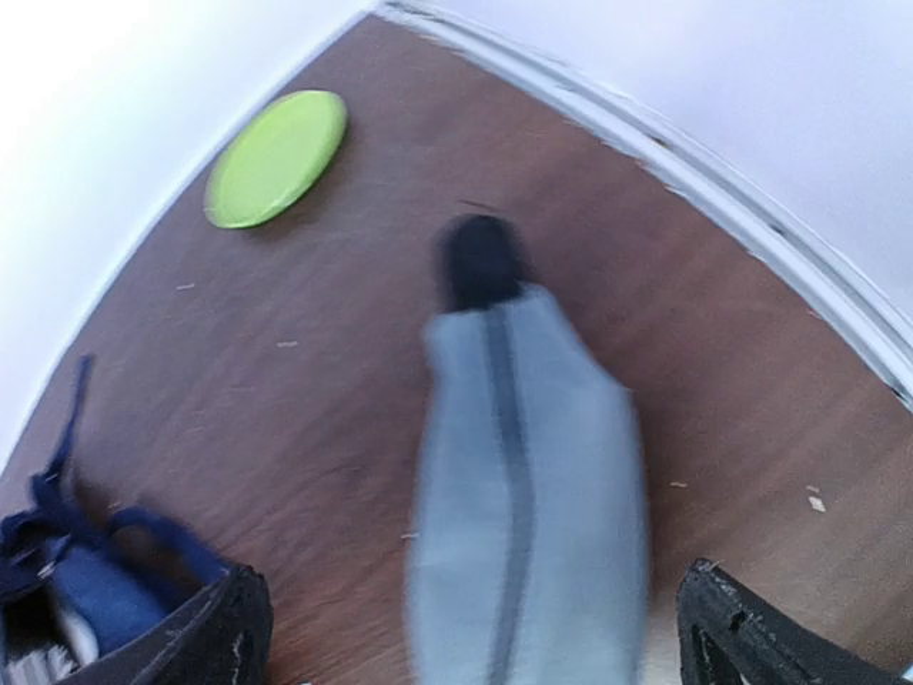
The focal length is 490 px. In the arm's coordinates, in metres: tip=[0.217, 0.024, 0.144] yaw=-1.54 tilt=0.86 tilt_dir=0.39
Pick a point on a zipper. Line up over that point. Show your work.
Zipper: at (515, 455)
Spot straight below the gripper: (535, 572)
Offset right in the picture ≈ -0.006 m
Offset up in the picture ≈ 0.038 m
Picture right, in the arm's axes = (cos(yaw), sin(yaw)) = (cos(-1.54), sin(-1.54)) = (0.031, -1.000)
Picture up, in the arm's axes = (-sin(yaw), cos(yaw)) = (1.000, 0.031)
Move = offset right * picture right + offset up * picture up = -0.006 * (0.031, -1.000) + 0.038 * (1.000, 0.031) = (0.038, 0.007) m
Target = tip + move = (0.217, 0.024) + (0.038, 0.007) = (0.255, 0.031) m
Distance to move = sqrt(0.038^2 + 0.007^2) = 0.039 m
Lined up to begin with (within 0.02 m)? 0.039 >= 0.02, so no
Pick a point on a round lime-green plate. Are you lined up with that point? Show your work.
Round lime-green plate: at (283, 150)
Spot straight below the gripper: (535, 572)
Offset right in the picture ≈ -0.229 m
Offset up in the picture ≈ 0.327 m
Picture right, in the arm's axes = (cos(yaw), sin(yaw)) = (cos(-1.54), sin(-1.54)) = (0.031, -1.000)
Picture up, in the arm's axes = (-sin(yaw), cos(yaw)) = (1.000, 0.031)
Move = offset right * picture right + offset up * picture up = -0.229 * (0.031, -1.000) + 0.327 * (1.000, 0.031) = (0.320, 0.239) m
Target = tip + move = (0.217, 0.024) + (0.320, 0.239) = (0.537, 0.263) m
Distance to move = sqrt(0.320^2 + 0.239^2) = 0.399 m
Lined up (within 0.02 m)? 0.399 >= 0.02, so no
